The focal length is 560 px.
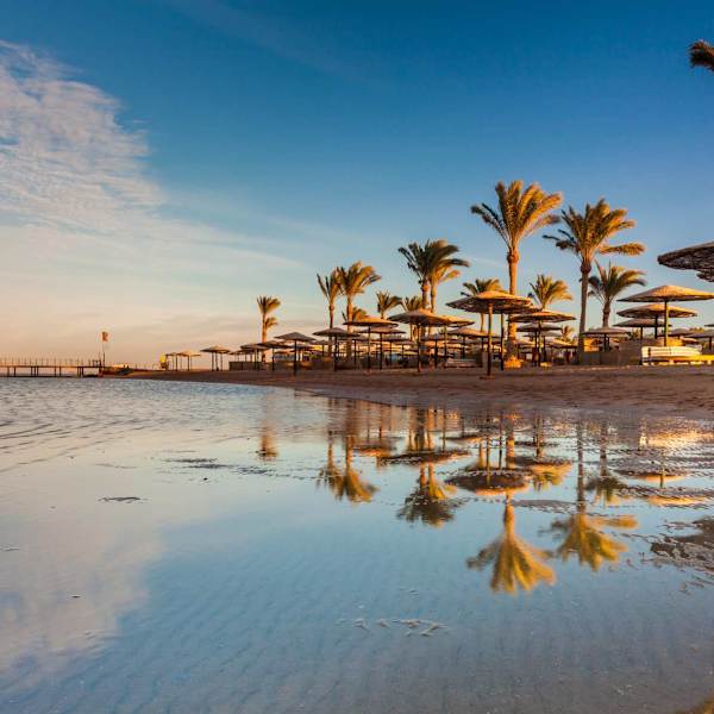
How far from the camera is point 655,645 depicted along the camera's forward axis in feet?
5.87

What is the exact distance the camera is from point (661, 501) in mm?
3824

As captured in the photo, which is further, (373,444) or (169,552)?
(373,444)

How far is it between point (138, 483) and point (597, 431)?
21.4 feet

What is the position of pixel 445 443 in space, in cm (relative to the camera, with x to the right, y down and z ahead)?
(114, 111, 717)

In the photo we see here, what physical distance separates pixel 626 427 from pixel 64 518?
7969mm

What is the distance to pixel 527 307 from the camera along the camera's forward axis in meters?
24.7

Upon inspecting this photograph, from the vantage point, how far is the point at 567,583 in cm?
233

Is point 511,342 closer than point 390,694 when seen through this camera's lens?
No

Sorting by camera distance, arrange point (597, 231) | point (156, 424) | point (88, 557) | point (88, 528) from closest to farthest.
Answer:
point (88, 557) < point (88, 528) < point (156, 424) < point (597, 231)

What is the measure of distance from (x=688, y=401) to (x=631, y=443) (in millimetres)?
6281

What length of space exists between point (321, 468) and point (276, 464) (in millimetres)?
507

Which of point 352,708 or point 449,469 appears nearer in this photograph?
point 352,708

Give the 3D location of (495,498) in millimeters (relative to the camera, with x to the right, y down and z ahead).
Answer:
(991, 1008, 3994)

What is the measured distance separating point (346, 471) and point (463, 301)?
65.7 feet

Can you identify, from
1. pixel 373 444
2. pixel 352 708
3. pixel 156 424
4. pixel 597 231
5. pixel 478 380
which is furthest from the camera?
pixel 597 231

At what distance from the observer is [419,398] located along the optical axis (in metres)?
17.5

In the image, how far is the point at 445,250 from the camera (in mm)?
38312

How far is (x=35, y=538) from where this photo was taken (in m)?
3.09

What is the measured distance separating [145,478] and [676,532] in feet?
13.2

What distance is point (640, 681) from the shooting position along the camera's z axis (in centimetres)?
159

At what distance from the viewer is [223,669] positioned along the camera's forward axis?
1705mm

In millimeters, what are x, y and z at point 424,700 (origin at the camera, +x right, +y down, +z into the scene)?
(183, 934, 1520)
